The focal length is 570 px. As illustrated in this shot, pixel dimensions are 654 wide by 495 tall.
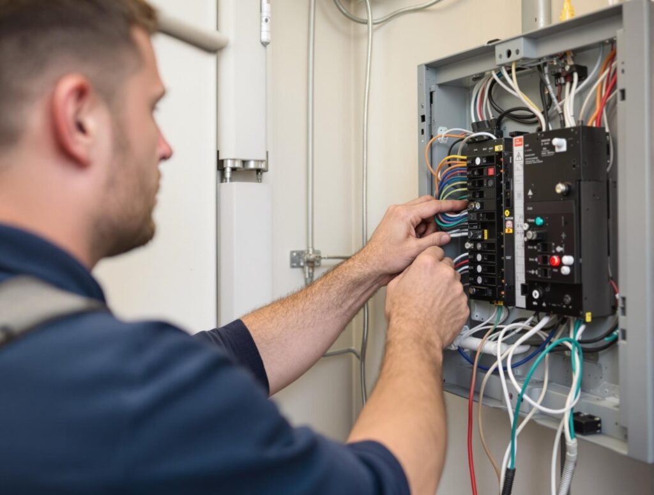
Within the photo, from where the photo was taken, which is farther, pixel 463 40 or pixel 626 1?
pixel 463 40

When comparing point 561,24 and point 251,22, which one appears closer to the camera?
point 561,24

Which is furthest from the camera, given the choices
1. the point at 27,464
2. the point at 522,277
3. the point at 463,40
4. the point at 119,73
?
the point at 463,40

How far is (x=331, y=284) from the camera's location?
1308mm

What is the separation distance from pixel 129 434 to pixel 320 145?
4.68 ft

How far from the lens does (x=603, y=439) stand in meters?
1.01

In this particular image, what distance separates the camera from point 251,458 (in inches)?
20.8

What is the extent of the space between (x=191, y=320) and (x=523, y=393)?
0.83 metres

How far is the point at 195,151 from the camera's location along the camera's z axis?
4.93 feet

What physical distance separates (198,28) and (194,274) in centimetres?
62

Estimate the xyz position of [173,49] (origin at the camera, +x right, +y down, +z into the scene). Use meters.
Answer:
(-0.38, -0.50, 1.44)

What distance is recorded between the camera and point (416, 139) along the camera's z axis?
171 centimetres

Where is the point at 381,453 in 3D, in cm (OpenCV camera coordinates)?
(6, 23, 65)

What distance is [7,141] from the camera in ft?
2.06

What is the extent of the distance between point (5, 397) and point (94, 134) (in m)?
0.32

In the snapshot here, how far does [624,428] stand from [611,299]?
0.22 meters

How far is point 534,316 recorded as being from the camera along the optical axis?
1169 mm

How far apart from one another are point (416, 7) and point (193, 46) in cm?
64

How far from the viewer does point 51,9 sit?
25.9 inches

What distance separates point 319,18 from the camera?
1816 millimetres

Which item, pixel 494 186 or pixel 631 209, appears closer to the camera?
pixel 631 209

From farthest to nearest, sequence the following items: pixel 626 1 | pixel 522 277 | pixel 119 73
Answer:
1. pixel 522 277
2. pixel 626 1
3. pixel 119 73

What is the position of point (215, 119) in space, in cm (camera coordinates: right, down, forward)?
(-30, -34, 154)
